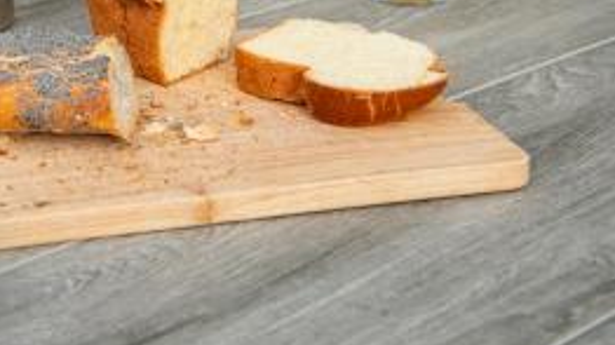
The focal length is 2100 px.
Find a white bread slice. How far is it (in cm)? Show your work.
Pixel: (341, 71)
Edges: (235, 57), (444, 83)
Size in the image = √((444 − 235)² + (83 − 57)²) = 211 px
True size ≈ 13.9 cm
Distance from the camera = focal length × true size / size in the image = 2100 × 13.9 / 211 = 138.3 cm
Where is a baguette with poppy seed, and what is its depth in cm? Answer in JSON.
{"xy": [10, 85], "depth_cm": 132.7}
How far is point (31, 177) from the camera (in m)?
1.290
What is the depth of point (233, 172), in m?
1.287
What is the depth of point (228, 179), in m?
1.277
